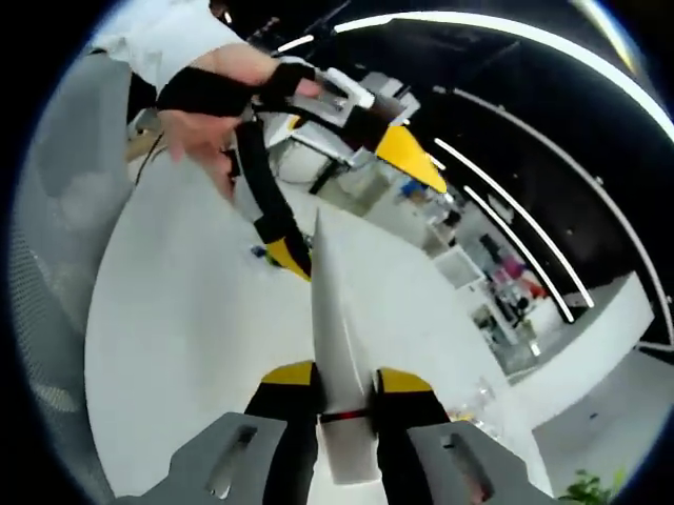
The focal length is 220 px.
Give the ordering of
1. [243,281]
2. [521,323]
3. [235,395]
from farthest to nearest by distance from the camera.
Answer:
[521,323], [243,281], [235,395]

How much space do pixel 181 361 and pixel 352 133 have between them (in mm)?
215

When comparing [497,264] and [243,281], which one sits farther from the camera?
[497,264]

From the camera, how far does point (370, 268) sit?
52.2 cm

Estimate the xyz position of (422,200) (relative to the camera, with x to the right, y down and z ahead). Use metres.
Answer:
(1.057, -0.918, 3.066)

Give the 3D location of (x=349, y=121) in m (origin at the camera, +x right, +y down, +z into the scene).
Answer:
(-0.001, -0.081, 0.109)

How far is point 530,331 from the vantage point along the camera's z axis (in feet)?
8.708

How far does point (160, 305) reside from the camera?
150 millimetres

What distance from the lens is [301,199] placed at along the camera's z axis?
0.538 metres

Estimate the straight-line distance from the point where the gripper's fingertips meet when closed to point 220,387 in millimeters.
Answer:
135

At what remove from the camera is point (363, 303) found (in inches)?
15.78

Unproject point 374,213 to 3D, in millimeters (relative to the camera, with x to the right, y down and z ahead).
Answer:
(331, -694, 3039)

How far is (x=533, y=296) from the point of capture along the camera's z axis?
3.378 meters

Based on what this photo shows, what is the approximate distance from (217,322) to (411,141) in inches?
8.84

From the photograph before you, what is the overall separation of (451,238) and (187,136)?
2.870m

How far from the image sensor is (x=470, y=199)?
3955 millimetres

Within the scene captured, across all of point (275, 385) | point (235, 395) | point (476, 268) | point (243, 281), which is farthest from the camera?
point (476, 268)

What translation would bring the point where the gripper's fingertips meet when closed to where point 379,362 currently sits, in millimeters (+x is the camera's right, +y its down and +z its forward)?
(33, 96, 187)

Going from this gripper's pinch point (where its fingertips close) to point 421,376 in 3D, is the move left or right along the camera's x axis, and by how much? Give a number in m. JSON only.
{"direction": "right", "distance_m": 0.119}

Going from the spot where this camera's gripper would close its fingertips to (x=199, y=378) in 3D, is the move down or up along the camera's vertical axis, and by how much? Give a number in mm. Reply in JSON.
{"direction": "down", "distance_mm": 42}

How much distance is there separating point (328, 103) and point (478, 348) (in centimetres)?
90.5

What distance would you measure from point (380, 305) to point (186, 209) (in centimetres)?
38.3

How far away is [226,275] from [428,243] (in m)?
2.657

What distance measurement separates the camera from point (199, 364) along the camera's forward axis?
0.481 feet

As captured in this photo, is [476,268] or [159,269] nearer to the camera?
[159,269]

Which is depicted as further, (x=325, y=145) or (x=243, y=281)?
(x=325, y=145)

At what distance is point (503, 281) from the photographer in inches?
145.80
